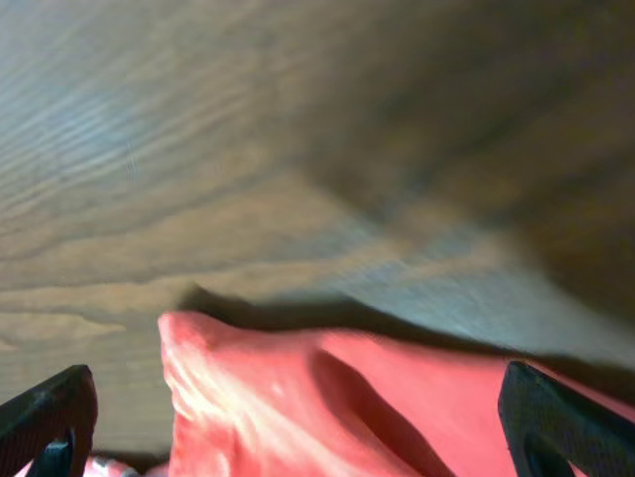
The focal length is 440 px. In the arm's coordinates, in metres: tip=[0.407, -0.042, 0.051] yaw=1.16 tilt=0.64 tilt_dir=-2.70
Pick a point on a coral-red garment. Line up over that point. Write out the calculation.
Coral-red garment: at (320, 406)
Going straight down, the gripper lands at: (384, 339)
Offset right in the picture ≈ -0.020 m
Offset up in the picture ≈ -0.024 m
Picture right, in the arm's axes = (cos(yaw), sin(yaw)) = (cos(1.16), sin(1.16)) = (0.399, 0.917)
Picture up, in the arm's axes = (-sin(yaw), cos(yaw)) = (-0.917, 0.399)
Move = offset right × picture right + offset up × picture up = -0.020 × (0.399, 0.917) + (-0.024) × (-0.917, 0.399) = (0.014, -0.028) m
New position = tip + move = (0.407, -0.042) + (0.014, -0.028) = (0.421, -0.070) m
Distance to move = √(0.014² + (-0.028)²) = 0.031 m
Already lined up (within 0.02 m)? 0.031 ≥ 0.02, so no
